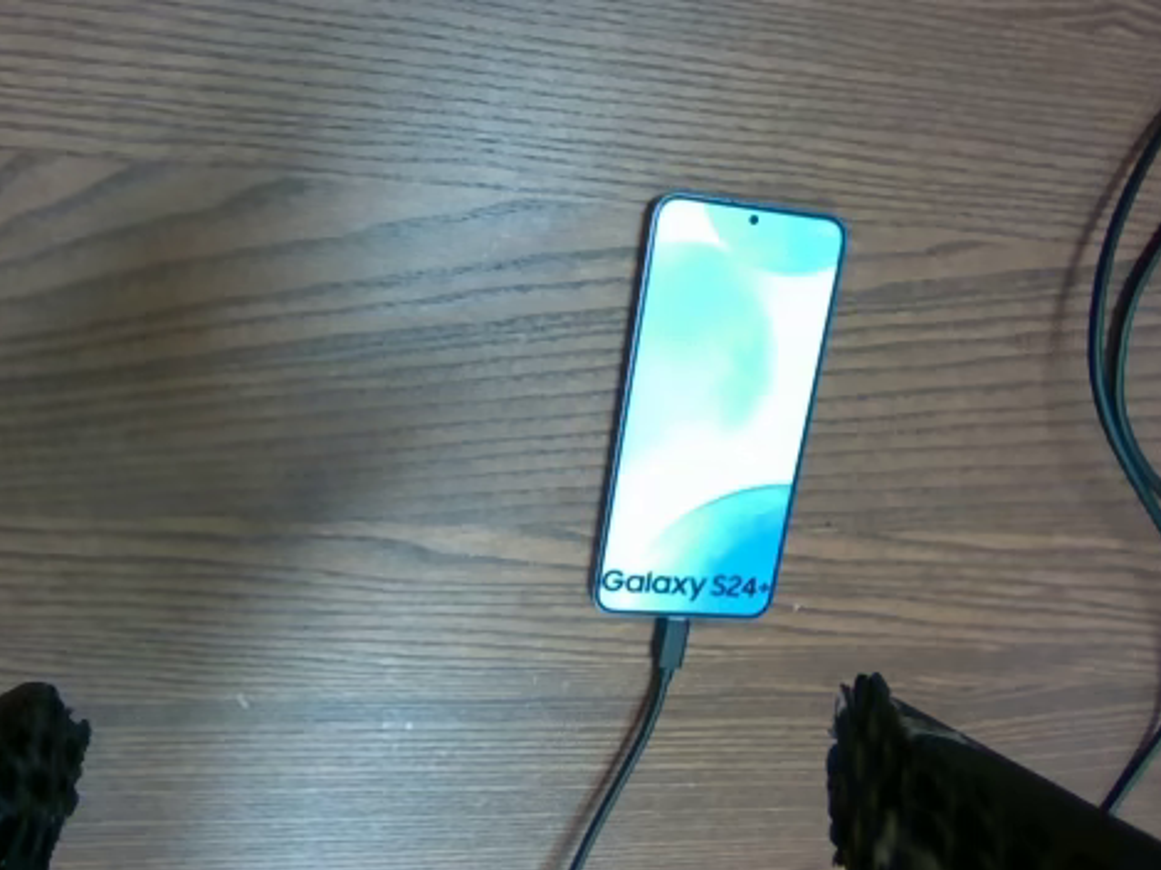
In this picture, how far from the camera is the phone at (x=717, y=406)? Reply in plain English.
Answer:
The camera is separated from the phone at (x=717, y=406) by 30.0cm.
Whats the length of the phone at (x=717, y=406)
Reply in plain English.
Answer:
Based on the photo, the length of the phone at (x=717, y=406) is estimated at 15.6cm.
